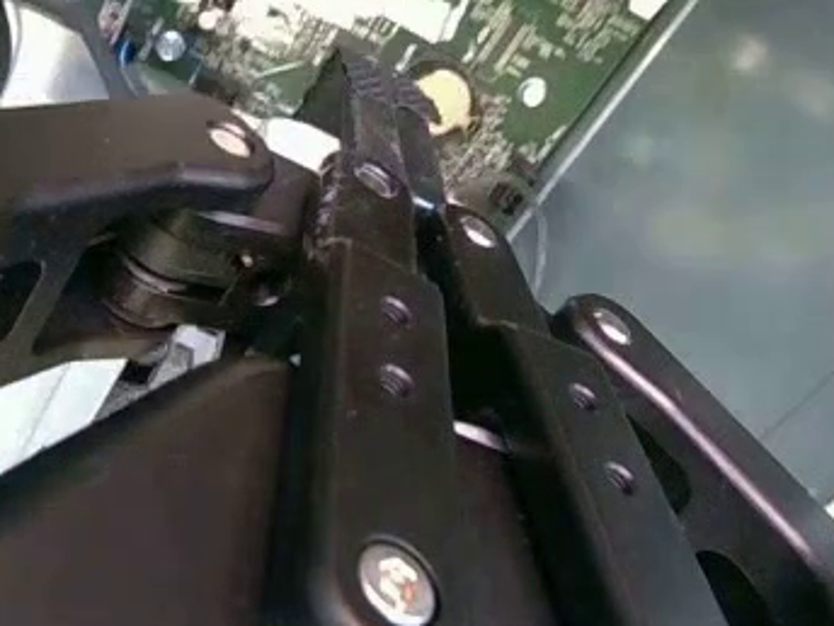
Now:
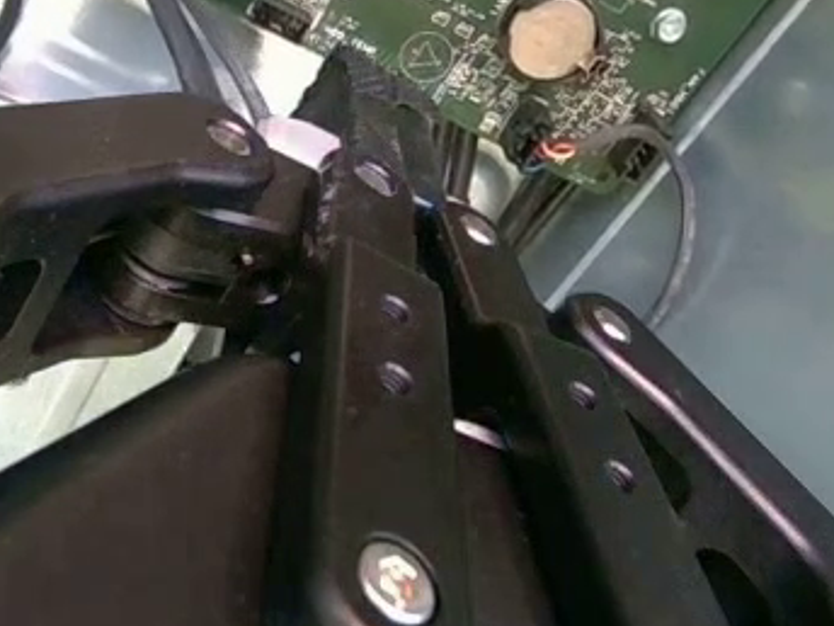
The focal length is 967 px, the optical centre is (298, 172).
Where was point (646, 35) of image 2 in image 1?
[514, 99]
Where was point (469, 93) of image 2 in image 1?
hidden
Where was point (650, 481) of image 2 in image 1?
on the gripper
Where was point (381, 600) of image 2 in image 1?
on the gripper
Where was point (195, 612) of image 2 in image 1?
on the gripper
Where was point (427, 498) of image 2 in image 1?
on the gripper
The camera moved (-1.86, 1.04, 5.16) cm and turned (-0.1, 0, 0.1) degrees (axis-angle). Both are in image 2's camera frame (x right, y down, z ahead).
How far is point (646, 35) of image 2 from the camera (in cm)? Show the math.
In image 1: (514, 99)
Lens distortion: small
Corrected for the turn = (514, 99) rotated by (0.1, 0, -0.1) degrees = (514, 97)
Disparity in x = 514 − 646 = -132 px
Pixels from centre = 514 − 298 = 216 px
Depth = (focal length × move right − pixels from centre × move ahead) ÷ disparity = (967 × (-1.86) − 216 × 5.16) ÷ (-132) = (-1798.62 − 1114.56) ÷ (-132) = -2913.18 ÷ (-132) = 22.1 cm
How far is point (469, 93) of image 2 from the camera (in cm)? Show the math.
In image 1: hidden, so can't triangulate
Depth by eye ≈ 22.6 cm
